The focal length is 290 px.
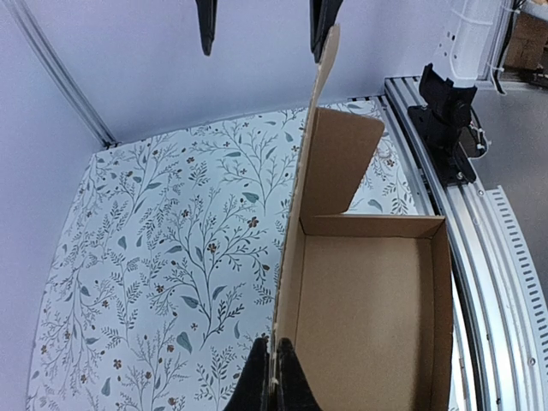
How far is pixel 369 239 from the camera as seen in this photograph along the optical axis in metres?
0.376

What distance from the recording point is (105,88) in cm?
59.2

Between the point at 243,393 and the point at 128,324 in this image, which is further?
the point at 128,324

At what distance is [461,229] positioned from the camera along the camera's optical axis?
37.5 cm

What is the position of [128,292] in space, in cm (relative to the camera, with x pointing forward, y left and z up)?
(42.4, 23.5, -15.0)

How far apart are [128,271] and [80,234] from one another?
181 millimetres

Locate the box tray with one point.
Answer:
(367,317)

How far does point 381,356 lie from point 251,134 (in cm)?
45.4

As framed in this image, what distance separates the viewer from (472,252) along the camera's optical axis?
1.154 ft

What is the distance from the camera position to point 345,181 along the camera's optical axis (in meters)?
0.276

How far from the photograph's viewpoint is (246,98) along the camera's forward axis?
650 millimetres

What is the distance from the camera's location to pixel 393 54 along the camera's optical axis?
0.552 m

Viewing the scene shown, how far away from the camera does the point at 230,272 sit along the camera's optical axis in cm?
41.4

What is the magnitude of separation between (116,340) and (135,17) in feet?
1.948

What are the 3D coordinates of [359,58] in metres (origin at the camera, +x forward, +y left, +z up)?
(0.566, -0.191, 0.310)

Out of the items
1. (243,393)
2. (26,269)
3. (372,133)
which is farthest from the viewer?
(26,269)

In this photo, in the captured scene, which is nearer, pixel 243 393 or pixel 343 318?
pixel 243 393

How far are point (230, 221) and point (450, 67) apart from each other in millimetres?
406
